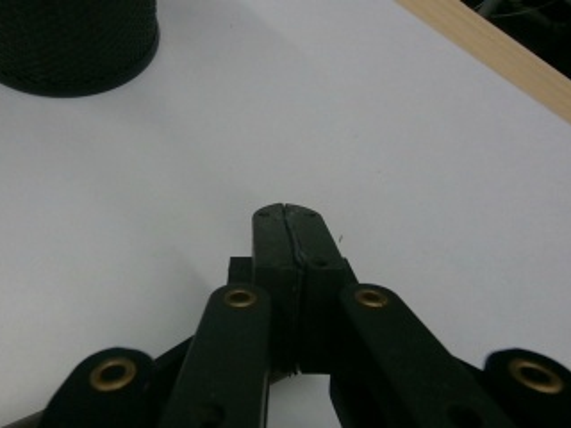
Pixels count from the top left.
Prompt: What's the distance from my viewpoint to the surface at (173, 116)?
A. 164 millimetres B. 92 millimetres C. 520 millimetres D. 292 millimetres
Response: A. 164 millimetres

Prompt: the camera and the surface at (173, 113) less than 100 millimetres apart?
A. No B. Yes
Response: A. No

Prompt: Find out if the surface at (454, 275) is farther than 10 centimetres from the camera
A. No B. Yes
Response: B. Yes

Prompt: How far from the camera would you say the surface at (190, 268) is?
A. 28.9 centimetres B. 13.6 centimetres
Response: B. 13.6 centimetres

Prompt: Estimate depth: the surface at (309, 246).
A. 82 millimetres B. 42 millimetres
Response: A. 82 millimetres

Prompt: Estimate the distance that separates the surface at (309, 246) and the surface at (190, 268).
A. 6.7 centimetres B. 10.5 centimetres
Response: A. 6.7 centimetres

